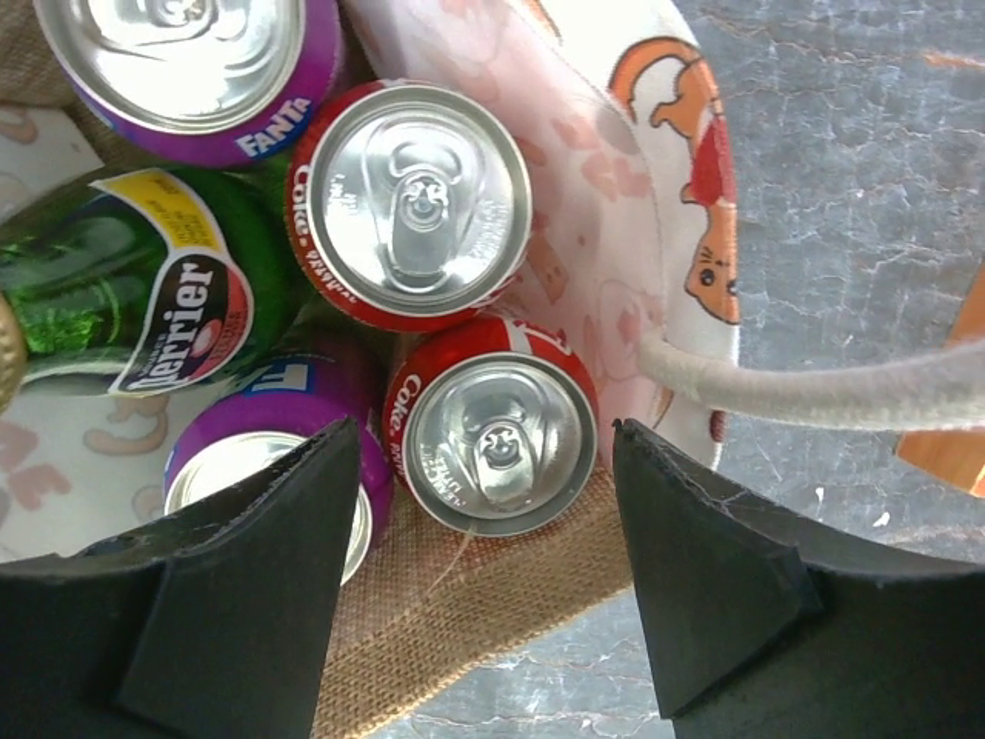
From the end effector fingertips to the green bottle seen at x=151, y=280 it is three inches.
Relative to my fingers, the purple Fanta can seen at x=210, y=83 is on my left.
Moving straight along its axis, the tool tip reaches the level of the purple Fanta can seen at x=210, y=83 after two inches.
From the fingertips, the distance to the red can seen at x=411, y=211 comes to two inches.
